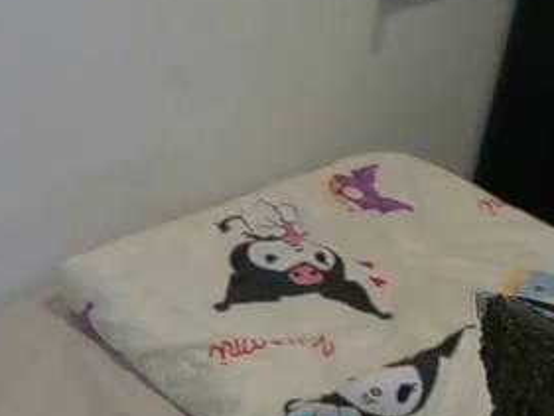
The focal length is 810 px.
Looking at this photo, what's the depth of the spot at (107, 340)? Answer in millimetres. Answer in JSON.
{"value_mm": 957}
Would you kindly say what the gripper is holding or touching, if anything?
Possibly the printed fabric's edge; contact is unclear
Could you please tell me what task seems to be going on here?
The gripper seems to be handling or arranging bedding with a cartoon print.
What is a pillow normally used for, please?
A pillow is normally used to support the head while resting or sleeping.
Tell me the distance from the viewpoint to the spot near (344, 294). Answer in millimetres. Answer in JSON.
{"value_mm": 1064}
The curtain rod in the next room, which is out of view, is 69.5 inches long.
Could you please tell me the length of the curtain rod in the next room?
The curtain rod in the next room is 69.5 inches long.
